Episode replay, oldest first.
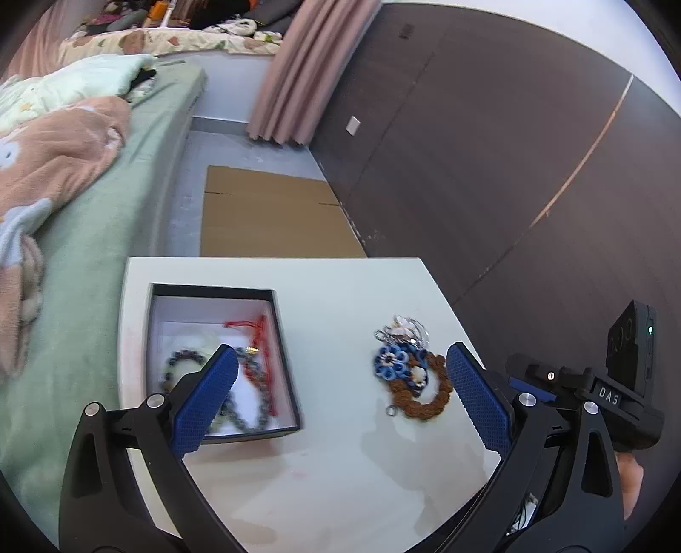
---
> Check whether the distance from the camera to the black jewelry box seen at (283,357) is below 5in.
No.
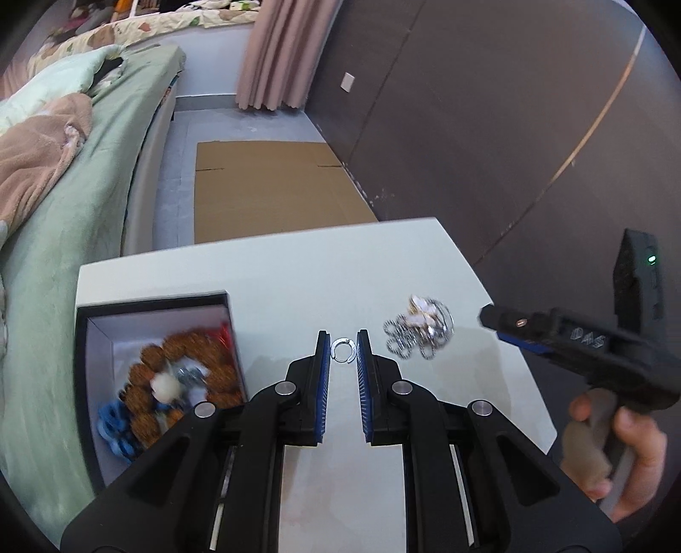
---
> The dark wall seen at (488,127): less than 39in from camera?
Yes.
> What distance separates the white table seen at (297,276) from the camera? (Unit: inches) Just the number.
9.3
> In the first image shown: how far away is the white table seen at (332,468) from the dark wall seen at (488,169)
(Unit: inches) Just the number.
32.3
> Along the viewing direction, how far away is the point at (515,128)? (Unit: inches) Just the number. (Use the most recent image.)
19.1
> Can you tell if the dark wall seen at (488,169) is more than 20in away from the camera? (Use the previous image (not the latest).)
Yes.
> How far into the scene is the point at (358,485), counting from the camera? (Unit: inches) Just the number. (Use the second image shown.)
5.8
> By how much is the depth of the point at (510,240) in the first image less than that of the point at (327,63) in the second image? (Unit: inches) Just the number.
21.6
